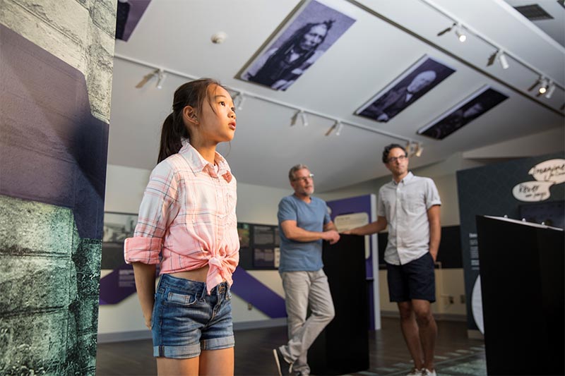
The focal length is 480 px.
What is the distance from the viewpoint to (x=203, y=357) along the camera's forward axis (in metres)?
1.14

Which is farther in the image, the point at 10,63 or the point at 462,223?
the point at 462,223

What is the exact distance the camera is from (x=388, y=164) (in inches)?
127

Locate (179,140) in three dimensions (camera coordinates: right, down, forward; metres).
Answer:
(-0.28, -0.13, 1.31)

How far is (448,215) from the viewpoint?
8.61m

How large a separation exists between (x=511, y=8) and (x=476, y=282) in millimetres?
3015

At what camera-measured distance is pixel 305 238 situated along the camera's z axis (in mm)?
3092

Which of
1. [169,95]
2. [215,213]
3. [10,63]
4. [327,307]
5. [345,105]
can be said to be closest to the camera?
[10,63]

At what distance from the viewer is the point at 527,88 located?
20.0 ft

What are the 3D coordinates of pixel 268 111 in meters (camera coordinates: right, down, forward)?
(-0.17, -0.91, 5.62)

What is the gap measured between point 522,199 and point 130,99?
14.8 feet

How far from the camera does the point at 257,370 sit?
3764 millimetres

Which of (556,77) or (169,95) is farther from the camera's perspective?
(556,77)

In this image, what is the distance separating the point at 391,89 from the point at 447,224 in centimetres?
382

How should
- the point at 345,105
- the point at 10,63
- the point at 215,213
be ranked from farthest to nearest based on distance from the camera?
the point at 345,105 → the point at 215,213 → the point at 10,63

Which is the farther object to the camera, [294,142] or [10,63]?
[294,142]

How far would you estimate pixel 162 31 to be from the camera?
4.08 meters

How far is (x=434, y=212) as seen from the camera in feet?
9.87

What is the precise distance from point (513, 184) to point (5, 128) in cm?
573

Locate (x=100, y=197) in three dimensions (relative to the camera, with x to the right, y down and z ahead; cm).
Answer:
(-42, 2, 110)

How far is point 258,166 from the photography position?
698 cm

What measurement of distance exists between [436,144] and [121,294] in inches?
201

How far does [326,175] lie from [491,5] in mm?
3853
